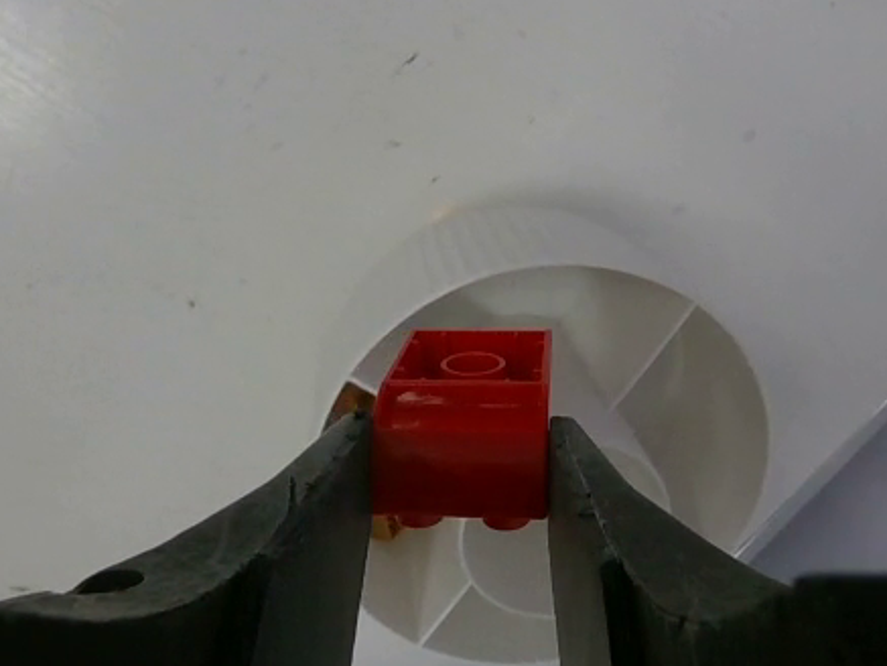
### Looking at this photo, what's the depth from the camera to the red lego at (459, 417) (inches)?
5.5 inches

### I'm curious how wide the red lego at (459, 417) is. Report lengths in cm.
3.0 centimeters

